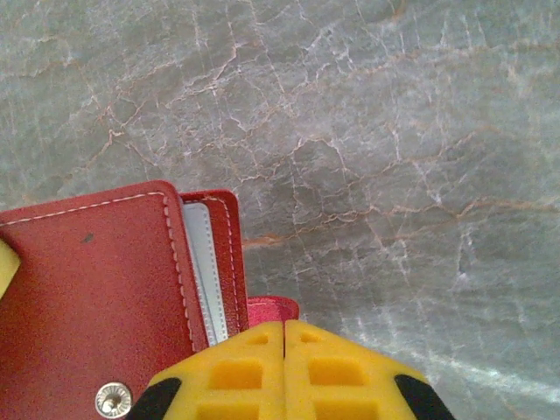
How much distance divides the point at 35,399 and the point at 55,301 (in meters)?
0.028

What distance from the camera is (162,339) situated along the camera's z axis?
0.088 metres

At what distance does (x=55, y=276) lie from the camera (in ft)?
0.288

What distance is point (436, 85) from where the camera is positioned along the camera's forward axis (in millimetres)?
129

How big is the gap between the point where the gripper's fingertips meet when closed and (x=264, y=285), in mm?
83

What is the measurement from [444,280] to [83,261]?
0.412 feet

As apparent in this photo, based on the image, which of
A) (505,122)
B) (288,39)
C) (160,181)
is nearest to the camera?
(160,181)

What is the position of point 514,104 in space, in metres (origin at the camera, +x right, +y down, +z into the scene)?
(0.080, -0.036, 0.118)

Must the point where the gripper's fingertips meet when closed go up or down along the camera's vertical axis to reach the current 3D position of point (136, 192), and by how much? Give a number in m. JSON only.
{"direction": "up", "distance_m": 0.039}

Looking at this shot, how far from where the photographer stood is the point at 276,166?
16.6 cm

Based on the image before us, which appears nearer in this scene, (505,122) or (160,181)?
(160,181)

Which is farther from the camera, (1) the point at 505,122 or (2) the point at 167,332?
(1) the point at 505,122

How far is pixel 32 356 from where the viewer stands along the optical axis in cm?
9.0

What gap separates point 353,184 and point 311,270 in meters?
0.046

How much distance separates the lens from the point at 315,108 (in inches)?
6.02

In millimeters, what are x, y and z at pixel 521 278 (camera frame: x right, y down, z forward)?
(86, 26, 123)

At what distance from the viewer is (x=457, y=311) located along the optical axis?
0.439 feet

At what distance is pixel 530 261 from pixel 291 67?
0.405ft

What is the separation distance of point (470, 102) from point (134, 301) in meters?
0.129

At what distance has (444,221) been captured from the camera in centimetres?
13.3

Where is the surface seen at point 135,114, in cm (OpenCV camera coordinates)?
(-9.1, -5.7, 20.8)

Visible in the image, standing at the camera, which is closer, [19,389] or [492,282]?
[19,389]

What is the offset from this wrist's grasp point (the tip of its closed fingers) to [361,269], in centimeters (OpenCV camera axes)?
(3.4, -0.8, 5.7)

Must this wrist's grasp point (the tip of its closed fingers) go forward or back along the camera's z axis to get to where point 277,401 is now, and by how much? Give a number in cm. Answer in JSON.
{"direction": "back", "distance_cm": 3.7}

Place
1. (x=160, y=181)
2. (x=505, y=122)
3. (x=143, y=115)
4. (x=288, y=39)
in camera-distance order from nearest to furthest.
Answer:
(x=160, y=181) < (x=505, y=122) < (x=288, y=39) < (x=143, y=115)

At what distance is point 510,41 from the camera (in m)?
0.117

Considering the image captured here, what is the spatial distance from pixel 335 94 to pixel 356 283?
0.084 meters
